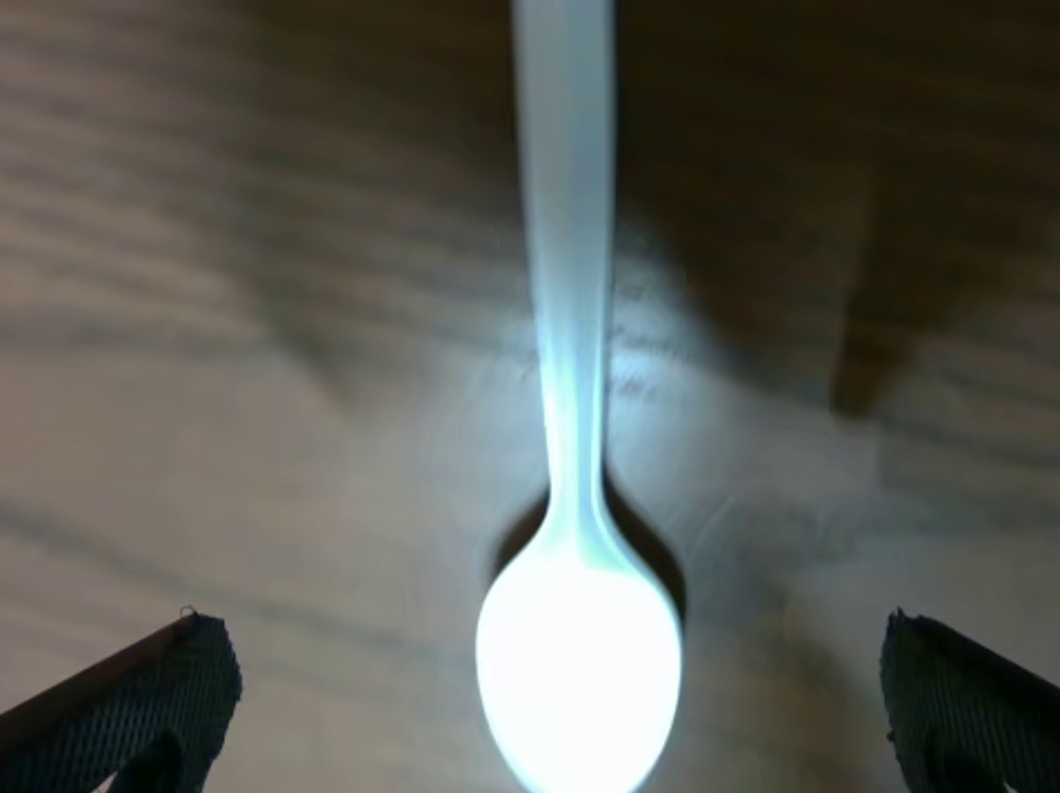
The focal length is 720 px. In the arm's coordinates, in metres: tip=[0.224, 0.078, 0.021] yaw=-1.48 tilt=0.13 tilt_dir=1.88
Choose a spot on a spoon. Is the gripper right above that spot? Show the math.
Spoon: at (576, 634)
Where the gripper would land: (570, 502)
Gap right in the picture ≈ 0.002 m
Gap up in the picture ≈ -0.029 m
Picture right, in the arm's axes = (cos(yaw), sin(yaw)) = (cos(-1.48), sin(-1.48)) = (0.091, -0.996)
Picture up, in the arm's axes = (-sin(yaw), cos(yaw)) = (0.996, 0.091)
Move = gap right * picture right + gap up * picture up = 0.002 * (0.091, -0.996) + (-0.029) * (0.996, 0.091) = (-0.029, -0.005) m
New position = tip + move = (0.224, 0.078) + (-0.029, -0.005) = (0.195, 0.073) m
Length of the move = sqrt((-0.029)^2 + (-0.005)^2) = 0.029 m
Lined up (within 0.02 m)? 0.029 >= 0.02, so no
